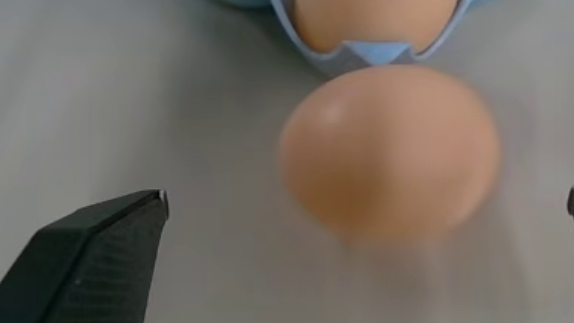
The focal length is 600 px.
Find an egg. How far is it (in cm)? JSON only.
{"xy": [388, 156], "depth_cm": 13.3}
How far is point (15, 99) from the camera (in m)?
0.180
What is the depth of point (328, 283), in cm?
14.1
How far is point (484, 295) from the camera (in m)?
0.142
